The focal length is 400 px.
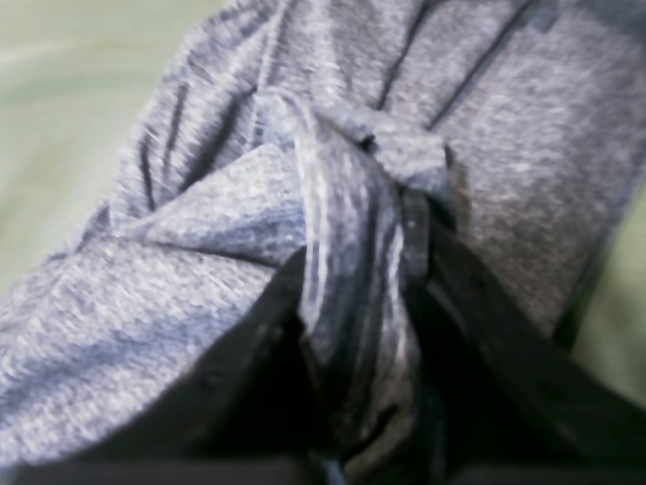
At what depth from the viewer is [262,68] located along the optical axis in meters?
0.173

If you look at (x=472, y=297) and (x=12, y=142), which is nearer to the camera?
(x=472, y=297)

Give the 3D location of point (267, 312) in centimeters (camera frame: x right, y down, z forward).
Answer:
(-1.1, 1.4, 8.4)

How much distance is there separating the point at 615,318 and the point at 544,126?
0.076 metres

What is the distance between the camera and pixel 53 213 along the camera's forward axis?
0.211 metres

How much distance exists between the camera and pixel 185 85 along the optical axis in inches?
6.96

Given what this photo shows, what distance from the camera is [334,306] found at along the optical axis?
0.289 feet

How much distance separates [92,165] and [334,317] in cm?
17.7

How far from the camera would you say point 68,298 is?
0.137m

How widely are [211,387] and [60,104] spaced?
225 millimetres

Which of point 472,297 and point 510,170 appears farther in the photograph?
point 510,170

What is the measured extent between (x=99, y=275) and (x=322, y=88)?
0.106 metres

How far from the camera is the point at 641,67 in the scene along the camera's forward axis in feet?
0.466

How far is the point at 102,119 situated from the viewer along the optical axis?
0.725 ft

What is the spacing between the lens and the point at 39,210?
21.4 centimetres

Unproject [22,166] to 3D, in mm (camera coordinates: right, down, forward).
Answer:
(-150, -38, 226)

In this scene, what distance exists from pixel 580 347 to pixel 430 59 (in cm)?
13.7

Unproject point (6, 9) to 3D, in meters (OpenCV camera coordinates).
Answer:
(-0.188, -0.140, 0.268)

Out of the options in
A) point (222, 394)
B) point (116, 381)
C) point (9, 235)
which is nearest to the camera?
point (222, 394)

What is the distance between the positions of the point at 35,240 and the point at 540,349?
8.90 inches

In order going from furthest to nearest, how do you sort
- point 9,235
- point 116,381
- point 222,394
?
point 9,235
point 116,381
point 222,394

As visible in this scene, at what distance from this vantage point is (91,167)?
0.700 ft
